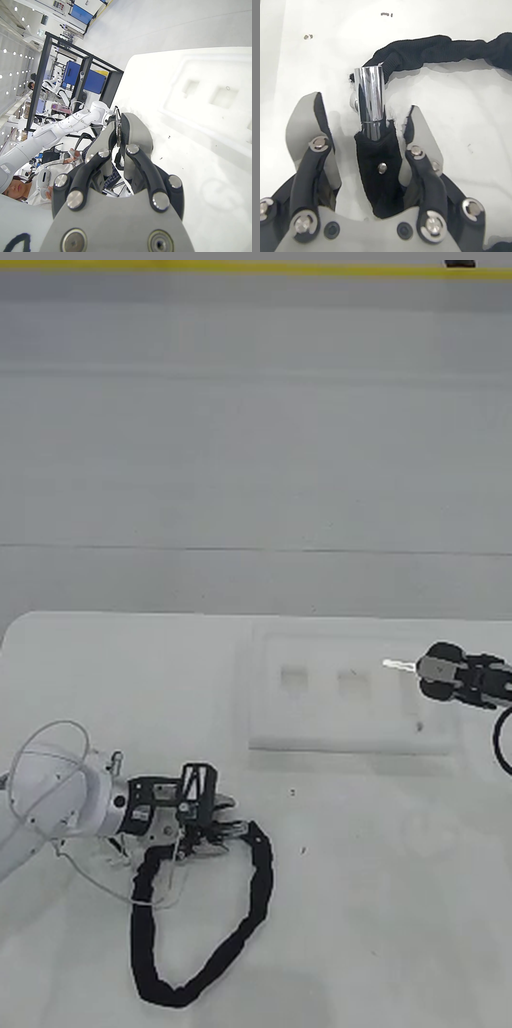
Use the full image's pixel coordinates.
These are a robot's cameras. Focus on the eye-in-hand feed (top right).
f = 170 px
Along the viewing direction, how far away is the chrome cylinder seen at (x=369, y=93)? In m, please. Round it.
around 0.11 m
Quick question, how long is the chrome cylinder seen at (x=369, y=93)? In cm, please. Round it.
around 5 cm
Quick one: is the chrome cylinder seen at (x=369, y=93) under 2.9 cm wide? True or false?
true
